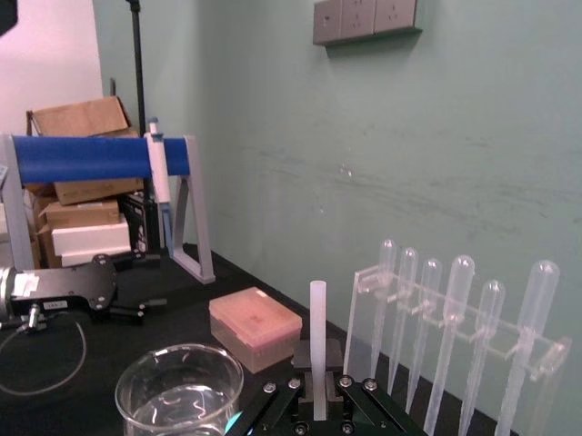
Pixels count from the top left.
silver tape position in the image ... silver tape not found
pink tip box pixel ... column 255, row 328
closest between the pipette rack seen at column 364, row 313 and the surface at column 306, row 58 ... pipette rack seen at column 364, row 313
